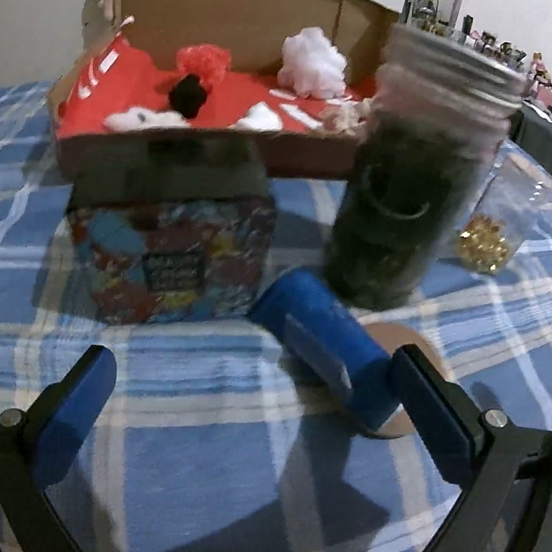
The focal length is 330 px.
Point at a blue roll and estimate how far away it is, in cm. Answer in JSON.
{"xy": [304, 315], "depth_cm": 13.0}
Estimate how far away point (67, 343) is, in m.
0.12
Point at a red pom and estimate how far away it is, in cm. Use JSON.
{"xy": [207, 62], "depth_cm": 29.3}
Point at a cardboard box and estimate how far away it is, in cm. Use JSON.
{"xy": [246, 16], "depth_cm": 34.3}
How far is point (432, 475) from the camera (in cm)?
9.9
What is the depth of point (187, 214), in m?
0.10
